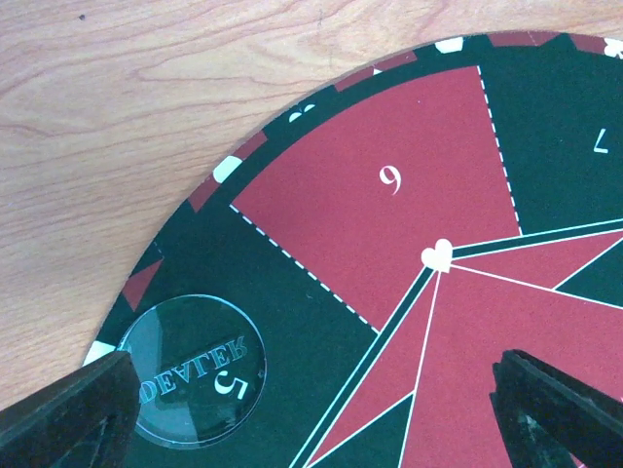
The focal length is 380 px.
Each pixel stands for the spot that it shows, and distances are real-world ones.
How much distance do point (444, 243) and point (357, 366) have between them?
7.0cm

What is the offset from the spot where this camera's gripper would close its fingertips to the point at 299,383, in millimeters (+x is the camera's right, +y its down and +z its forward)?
(-5, 30, 70)

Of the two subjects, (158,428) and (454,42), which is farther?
(454,42)

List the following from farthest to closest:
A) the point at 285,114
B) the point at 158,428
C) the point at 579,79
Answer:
the point at 579,79 > the point at 285,114 > the point at 158,428

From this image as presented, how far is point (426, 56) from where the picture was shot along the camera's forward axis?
0.617 feet

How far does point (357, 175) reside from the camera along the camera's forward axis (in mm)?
177

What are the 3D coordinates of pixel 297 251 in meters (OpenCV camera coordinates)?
(-0.005, 0.007, 0.170)

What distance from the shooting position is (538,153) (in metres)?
0.192

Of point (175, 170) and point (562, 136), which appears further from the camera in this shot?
point (562, 136)

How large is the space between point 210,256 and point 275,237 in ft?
0.097

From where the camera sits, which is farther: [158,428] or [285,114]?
[285,114]

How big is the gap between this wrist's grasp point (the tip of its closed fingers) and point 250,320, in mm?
74

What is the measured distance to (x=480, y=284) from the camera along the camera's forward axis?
181 mm

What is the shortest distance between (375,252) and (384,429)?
79 millimetres

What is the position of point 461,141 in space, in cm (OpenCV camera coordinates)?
(7.5, -4.6, 18.6)

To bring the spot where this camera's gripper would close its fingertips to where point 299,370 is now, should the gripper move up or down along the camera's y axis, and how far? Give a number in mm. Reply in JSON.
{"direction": "down", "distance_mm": 24}

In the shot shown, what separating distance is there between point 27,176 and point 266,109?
106 millimetres

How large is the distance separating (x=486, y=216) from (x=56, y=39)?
21.2 centimetres

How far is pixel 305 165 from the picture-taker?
0.174 metres

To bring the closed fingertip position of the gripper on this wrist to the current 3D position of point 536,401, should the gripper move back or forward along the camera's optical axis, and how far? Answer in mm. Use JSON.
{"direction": "back", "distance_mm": 19}

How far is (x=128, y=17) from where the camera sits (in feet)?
0.559

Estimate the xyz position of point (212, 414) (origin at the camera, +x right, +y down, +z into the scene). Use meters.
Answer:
(-0.039, 0.074, 0.156)

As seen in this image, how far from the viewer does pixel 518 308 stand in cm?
18.3

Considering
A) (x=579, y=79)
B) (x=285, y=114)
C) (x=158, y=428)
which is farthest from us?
(x=579, y=79)

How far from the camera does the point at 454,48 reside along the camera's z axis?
19.1cm

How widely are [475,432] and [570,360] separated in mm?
60

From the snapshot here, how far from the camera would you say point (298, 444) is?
0.163 meters
